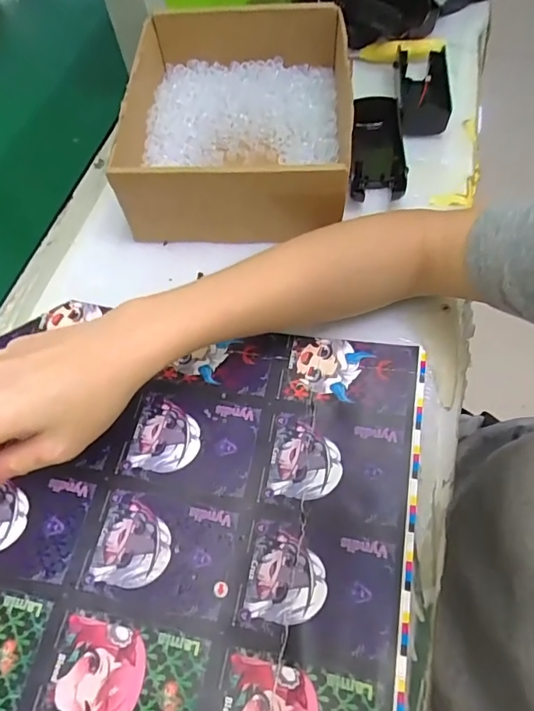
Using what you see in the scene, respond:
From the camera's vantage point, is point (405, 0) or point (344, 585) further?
point (405, 0)

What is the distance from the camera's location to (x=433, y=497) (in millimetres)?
282

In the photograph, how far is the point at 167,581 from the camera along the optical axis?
10.56 inches

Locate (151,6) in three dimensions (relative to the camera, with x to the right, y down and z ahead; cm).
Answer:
(-10.4, -31.6, 42.7)

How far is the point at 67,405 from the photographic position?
0.783ft

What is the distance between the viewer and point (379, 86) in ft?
1.579

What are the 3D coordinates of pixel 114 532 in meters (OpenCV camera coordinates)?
(-0.091, 0.105, 0.281)

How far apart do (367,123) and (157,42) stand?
0.703ft

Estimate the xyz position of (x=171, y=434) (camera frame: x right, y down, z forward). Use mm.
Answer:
(-62, 51, 307)

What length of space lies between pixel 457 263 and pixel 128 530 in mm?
258

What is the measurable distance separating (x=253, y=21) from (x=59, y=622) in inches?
18.86

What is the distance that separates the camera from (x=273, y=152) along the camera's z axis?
418 millimetres

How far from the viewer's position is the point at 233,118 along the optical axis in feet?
1.410

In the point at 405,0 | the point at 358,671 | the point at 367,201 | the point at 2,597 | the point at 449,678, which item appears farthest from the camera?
the point at 405,0

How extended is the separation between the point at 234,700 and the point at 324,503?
0.355ft

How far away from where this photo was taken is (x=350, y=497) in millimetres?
280

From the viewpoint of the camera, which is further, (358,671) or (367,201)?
(367,201)

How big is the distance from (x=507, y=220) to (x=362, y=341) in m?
0.110

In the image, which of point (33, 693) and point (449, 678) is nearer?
point (33, 693)

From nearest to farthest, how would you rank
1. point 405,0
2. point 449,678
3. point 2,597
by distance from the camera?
1. point 2,597
2. point 449,678
3. point 405,0

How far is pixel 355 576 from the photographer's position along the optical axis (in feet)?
0.855

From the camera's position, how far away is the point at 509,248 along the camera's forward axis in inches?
9.97

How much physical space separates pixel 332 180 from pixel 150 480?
0.229 metres
